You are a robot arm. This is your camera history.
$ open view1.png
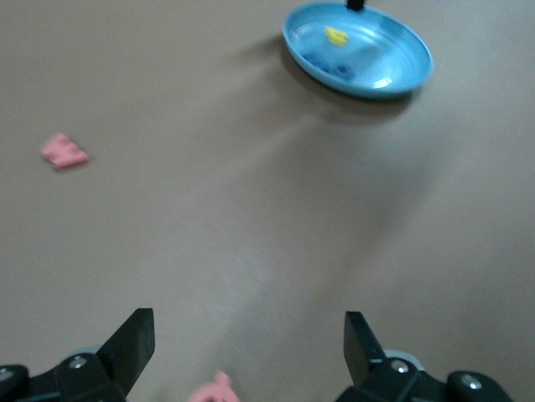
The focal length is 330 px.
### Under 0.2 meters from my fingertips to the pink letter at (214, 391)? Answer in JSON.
{"answer": true}

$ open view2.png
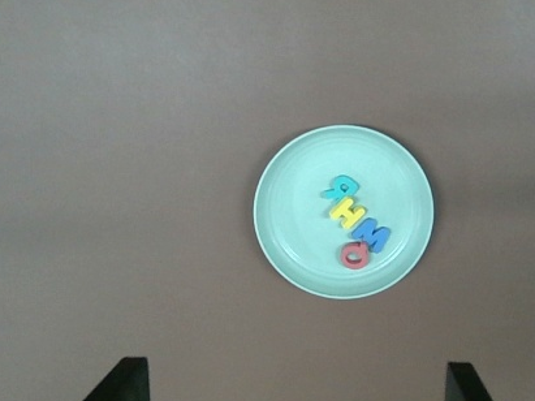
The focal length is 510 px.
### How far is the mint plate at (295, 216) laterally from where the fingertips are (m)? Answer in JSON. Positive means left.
{"left_m": 0.032}

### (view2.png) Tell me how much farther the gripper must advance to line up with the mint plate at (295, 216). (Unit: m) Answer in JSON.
{"answer_m": 0.423}

